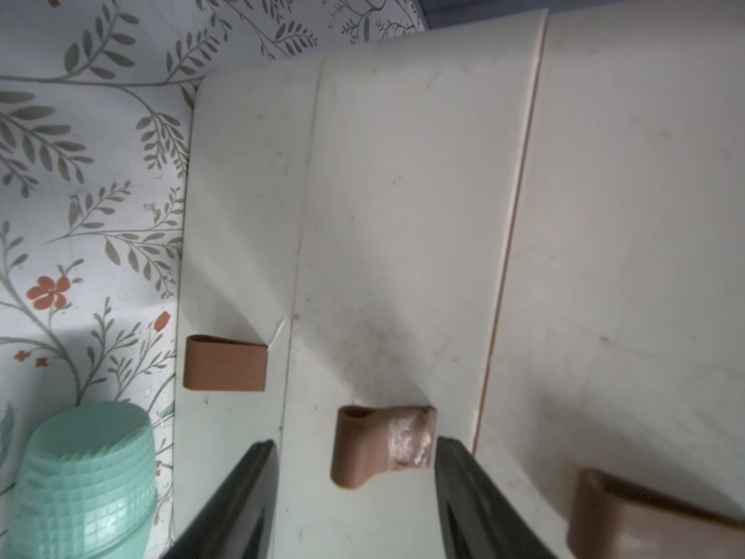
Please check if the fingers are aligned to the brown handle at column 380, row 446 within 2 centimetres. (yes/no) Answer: Yes
